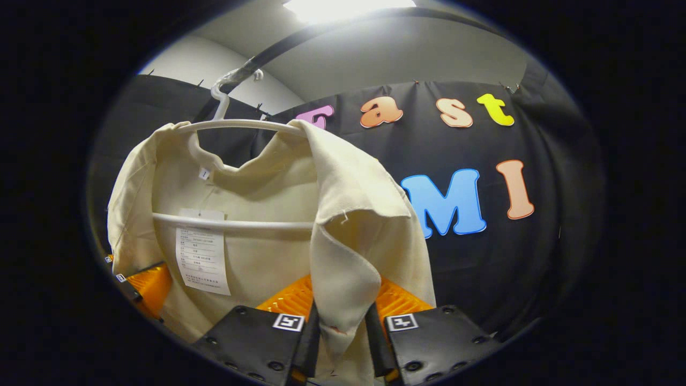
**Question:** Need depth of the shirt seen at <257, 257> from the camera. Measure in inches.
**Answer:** Roughly 4.7 inches.

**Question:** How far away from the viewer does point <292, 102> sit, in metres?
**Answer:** Close to 2.401 metres.

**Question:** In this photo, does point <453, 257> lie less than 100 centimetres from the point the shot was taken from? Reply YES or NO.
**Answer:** YES

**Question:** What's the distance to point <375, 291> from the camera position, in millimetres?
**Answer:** Maybe 81 millimetres.

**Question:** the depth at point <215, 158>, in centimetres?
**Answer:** Its depth is about 11.4 centimetres.

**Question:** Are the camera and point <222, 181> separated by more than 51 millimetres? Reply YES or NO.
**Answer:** YES

